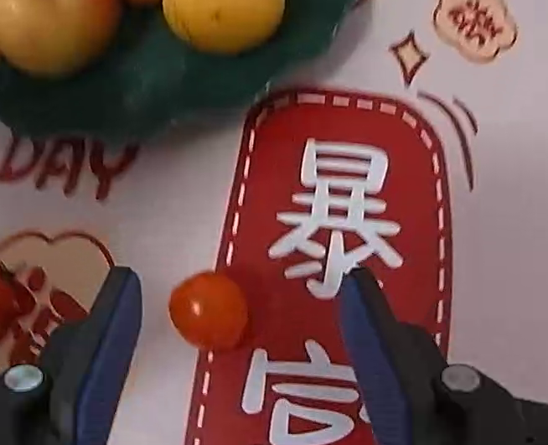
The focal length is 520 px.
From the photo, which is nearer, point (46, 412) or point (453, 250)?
point (46, 412)

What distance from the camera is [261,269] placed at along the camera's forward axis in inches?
8.09

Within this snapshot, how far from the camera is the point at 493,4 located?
0.26 m

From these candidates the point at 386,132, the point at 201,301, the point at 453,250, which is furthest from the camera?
the point at 386,132

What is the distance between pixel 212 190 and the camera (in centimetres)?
21.8

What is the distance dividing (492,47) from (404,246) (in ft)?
0.41

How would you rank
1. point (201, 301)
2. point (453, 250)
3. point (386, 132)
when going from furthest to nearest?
point (386, 132) → point (453, 250) → point (201, 301)

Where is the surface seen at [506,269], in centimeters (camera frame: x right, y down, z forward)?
(9.9, 2.2, 20.2)

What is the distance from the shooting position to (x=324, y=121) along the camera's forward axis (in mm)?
229

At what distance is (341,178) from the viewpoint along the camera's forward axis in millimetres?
219

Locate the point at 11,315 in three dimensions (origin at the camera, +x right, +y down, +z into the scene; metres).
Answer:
(-0.111, 0.043, 0.198)

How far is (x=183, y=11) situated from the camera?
20.4cm

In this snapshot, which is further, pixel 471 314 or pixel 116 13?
pixel 116 13

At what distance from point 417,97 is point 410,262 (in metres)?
0.08

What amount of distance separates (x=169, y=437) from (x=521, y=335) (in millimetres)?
145

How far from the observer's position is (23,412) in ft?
0.23

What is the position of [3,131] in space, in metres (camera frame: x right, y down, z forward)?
(-0.137, -0.042, 0.230)

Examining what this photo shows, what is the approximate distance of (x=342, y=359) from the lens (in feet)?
0.63

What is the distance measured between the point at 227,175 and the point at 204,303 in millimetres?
65

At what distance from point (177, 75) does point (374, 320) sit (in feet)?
0.57

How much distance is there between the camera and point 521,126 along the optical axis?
0.23 metres

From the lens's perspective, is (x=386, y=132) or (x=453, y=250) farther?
(x=386, y=132)

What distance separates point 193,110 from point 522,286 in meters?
0.16
